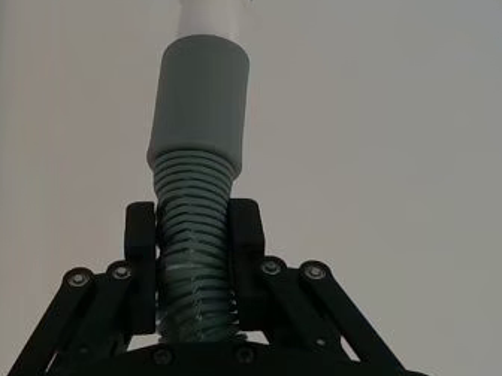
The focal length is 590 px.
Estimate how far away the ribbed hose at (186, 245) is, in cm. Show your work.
Actual span ~ 1.8 cm
Endpoints: (162, 246), (226, 245)
Span in pixels = sqrt((226 - 162)**2 + (246 - 245)**2) = 64 px
Distance = focal length * actual span / span in pixels = 590 * 1.8 / 64 = 16.6 cm
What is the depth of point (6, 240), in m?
0.420
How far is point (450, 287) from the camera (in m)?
0.436
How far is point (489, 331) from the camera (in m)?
0.423
